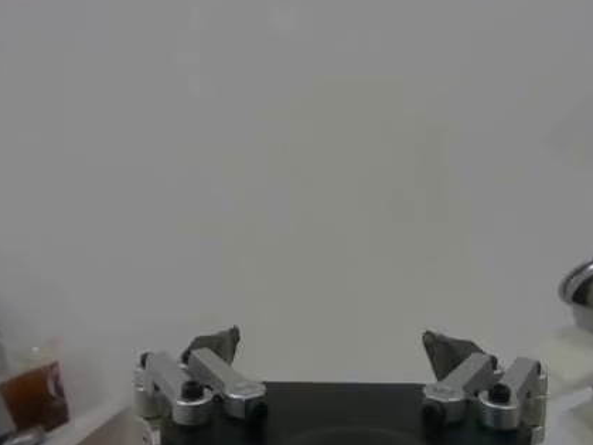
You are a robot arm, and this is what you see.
What is the depth value of the point at [562, 51] (cm)? -> approx. 63.4 cm
100 cm: is the point at [336, 173] farther than that from the camera? Write 1 for yes and 0 for no. -> 0
Along the viewing direction, how far away is the point at [154, 309] (cm)? -> approx. 73.4 cm
At what distance from the camera does the point at [125, 119] appear (cm)? -> approx. 73.1 cm
How far is the point at [382, 243] from where the picture was taken (cm)? -> approx. 67.9 cm
What is the distance between the camera and the point at [51, 342] (cm)? -> approx. 70.8 cm
What distance is the point at [94, 410] from the camera at (cm)? -> approx. 73.3 cm
